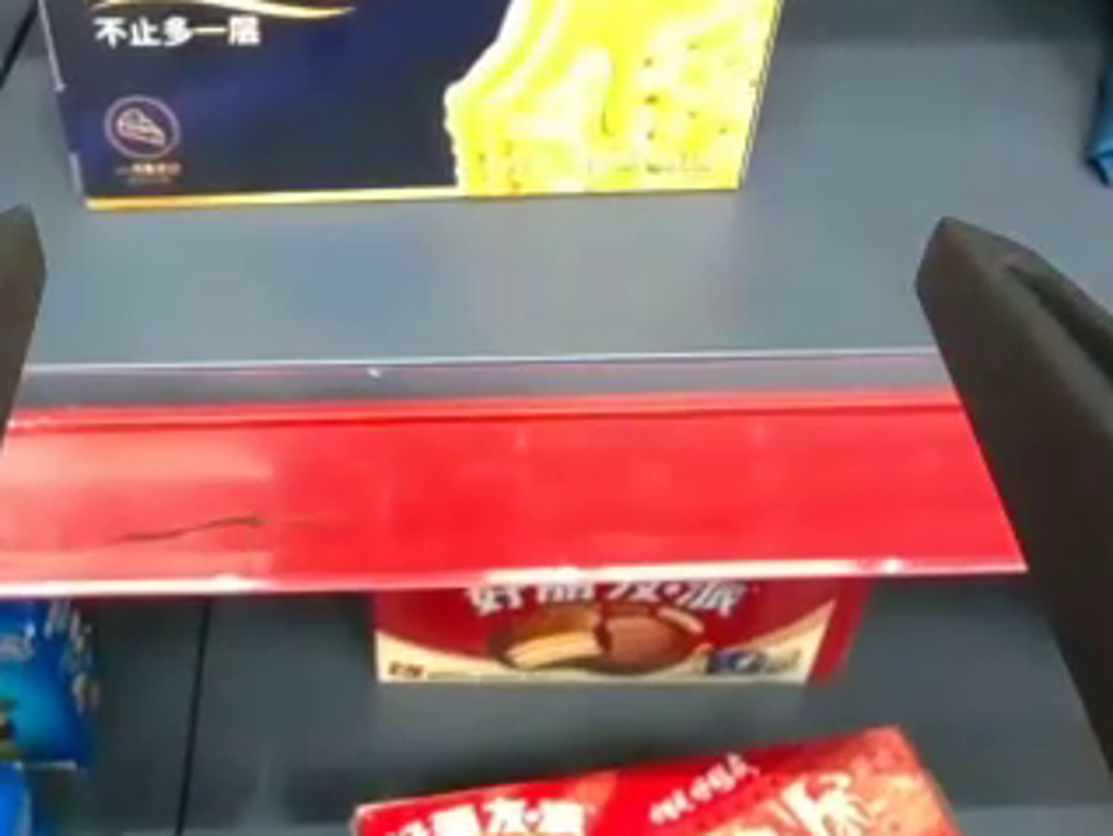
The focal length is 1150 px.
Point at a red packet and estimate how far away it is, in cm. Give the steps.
Position in the image: (813, 816)
Endpoints: (358, 811), (946, 811)
Apparent size = 946 − 358 = 588 px
Actual size ≈ 23.7 cm
Depth = focal length × actual size / apparent size = 1150 × 23.7 / 588 = 46.4 cm
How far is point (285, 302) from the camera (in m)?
0.24
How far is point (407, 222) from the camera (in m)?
0.27
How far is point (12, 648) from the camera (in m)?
0.52
